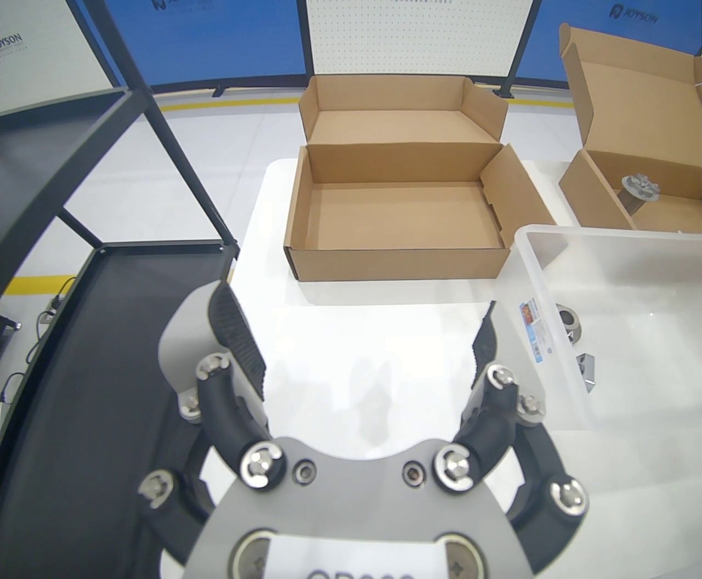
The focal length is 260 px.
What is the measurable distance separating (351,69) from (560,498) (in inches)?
78.76

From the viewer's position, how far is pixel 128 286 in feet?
1.895

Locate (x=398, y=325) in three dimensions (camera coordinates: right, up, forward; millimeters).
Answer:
(62, -40, 306)

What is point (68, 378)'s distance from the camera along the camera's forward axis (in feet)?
1.566

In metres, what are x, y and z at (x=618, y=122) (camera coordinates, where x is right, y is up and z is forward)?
(0.456, 0.283, 0.390)

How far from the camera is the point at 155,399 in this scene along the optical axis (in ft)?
1.477

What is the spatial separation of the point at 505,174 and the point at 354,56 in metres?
1.617

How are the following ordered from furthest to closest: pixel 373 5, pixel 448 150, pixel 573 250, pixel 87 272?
pixel 373 5 → pixel 87 272 → pixel 448 150 → pixel 573 250

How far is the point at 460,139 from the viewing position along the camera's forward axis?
0.403 meters

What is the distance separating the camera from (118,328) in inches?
20.69

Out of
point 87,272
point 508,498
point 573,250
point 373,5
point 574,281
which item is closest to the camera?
point 508,498

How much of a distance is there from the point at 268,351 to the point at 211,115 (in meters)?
1.727

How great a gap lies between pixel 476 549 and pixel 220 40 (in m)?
2.057

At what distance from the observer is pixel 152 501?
0.064 metres

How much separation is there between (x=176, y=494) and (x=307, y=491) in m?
0.038

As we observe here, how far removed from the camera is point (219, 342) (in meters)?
0.088

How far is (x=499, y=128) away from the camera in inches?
15.78

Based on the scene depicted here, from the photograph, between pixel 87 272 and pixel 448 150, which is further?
pixel 87 272

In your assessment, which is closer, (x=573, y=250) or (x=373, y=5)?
(x=573, y=250)

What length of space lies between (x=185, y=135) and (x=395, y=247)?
158.3 cm

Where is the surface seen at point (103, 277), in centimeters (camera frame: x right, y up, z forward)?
(-57.3, 3.4, 59.2)

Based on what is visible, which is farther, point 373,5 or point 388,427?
point 373,5

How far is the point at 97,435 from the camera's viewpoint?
16.55 inches
